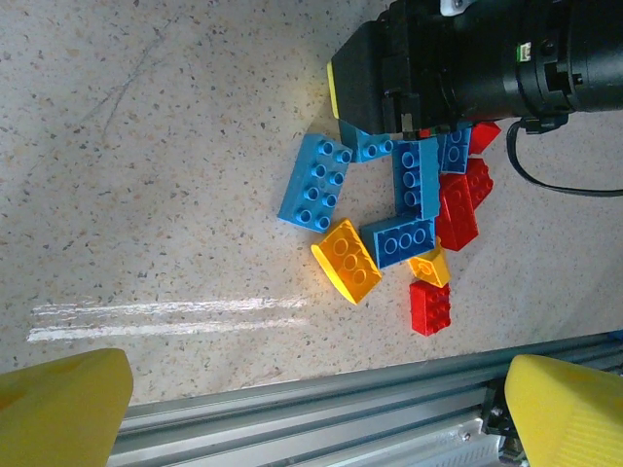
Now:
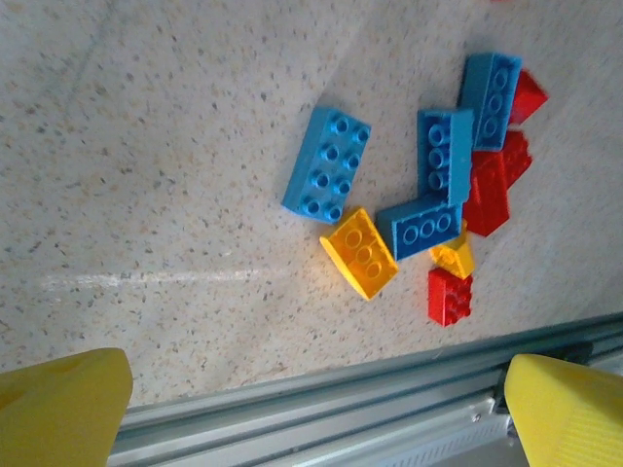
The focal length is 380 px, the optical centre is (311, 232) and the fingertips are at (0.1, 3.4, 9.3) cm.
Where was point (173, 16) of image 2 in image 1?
[193, 60]
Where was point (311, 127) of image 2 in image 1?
[302, 150]
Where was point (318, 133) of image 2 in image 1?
[308, 155]
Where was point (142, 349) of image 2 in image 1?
[153, 346]
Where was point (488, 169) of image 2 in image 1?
[454, 190]
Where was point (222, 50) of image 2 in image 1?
[230, 87]
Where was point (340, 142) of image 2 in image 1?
[326, 162]
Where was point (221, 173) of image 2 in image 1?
[226, 187]
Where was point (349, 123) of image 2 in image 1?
[334, 145]
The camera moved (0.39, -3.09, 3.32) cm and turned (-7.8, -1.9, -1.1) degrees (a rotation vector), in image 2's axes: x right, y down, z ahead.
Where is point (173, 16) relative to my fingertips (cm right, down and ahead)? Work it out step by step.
Same point in image 1: (193, 60)
Lens distortion: small
With the camera's turn undone = (193, 60) rotated by (7.8, 1.9, 1.1) degrees = (202, -7)
Disparity in x = 202 − 173 = 29 px
Pixels from centre = 202 − 311 = -109 px
Depth = (focal length × move right − pixels from centre × move ahead) ÷ disparity = (380 × 0.39 − (-109) × 3.32) ÷ 29 = (148.2 − (-361.88)) ÷ 29 = 510.08 ÷ 29 = 17.6 cm
Right of the camera ≈ -6.5 cm
Down from the camera ≈ -10.2 cm
From the fingertips = (right, down, depth) − fingertips = (-6.5, -10.2, 17.6) − (0.1, 3.4, 9.3) = (-6.6, -13.6, 8.3) cm
Between the fingers? no
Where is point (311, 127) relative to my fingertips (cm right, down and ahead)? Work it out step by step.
Same point in image 1: (302, 150)
Lens distortion: small
With the camera's turn undone = (302, 150) rotated by (7.8, 1.9, 1.1) degrees = (317, 94)
Disparity in y = 94 − 127 = -33 px
Pixels from centre = 94 − 232 = -138 px
Depth = (focal length × move down − pixels from centre × move ahead) ÷ disparity = (380 × (-3.09) − (-138) × 3.32) ÷ (-33) = (-1174.2 − (-458.16)) ÷ (-33) = -716.04 ÷ (-33) = 21.7 cm
Right of the camera = (x − centre x) × depth ÷ focal length = (311 − 311) × 21.7 ÷ 380 = 0.0 cm
Down from the camera = (y − centre y) × depth ÷ focal length = (127 − 232) × 21.7 ÷ 380 = -6.0 cm
From the fingertips = (right, down, depth) − fingertips = (0.0, -6.0, 21.7) − (0.1, 3.4, 9.3) = (-0.1, -9.4, 12.4) cm
Between the fingers? no
